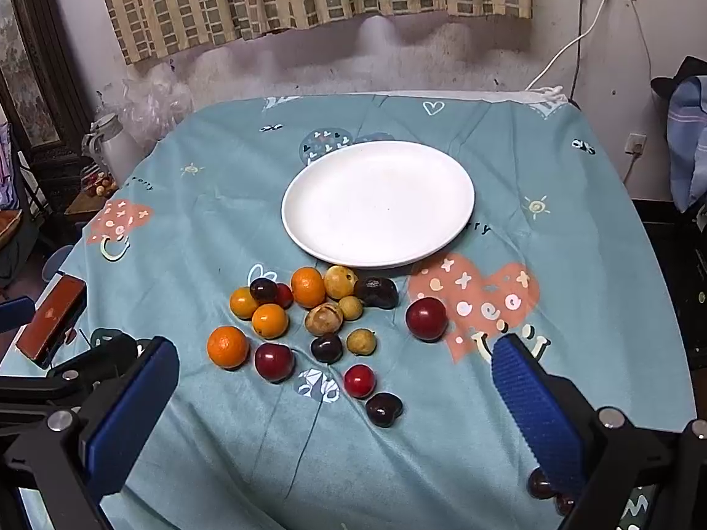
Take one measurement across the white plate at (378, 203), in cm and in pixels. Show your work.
Real size ≈ 25.8 cm
Edges: (282, 204), (474, 204)
Size in pixels = 474 - 282 = 192 px
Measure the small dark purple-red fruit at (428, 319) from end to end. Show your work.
Real size ≈ 4.0 cm
Edges: (408, 326), (446, 313)
Size in pixels = √((446 - 408)² + (326 - 313)²) = 40 px
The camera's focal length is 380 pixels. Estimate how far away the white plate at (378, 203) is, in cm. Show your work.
Depth = focal length × real size / size in pixels = 380 × 25.8 / 192 = 51.1 cm
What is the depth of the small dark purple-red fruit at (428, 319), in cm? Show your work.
Depth = focal length × real size / size in pixels = 380 × 4.0 / 40 = 38.0 cm
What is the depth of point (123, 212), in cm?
62.4
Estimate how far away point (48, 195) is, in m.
1.670
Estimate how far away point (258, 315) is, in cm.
39.3
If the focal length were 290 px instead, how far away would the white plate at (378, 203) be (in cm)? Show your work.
Depth = focal length × real size / size in pixels = 290 × 25.8 / 192 = 39.0 cm
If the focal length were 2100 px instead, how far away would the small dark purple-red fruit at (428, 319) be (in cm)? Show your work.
Depth = focal length × real size / size in pixels = 2100 × 4.0 / 40 = 210.0 cm
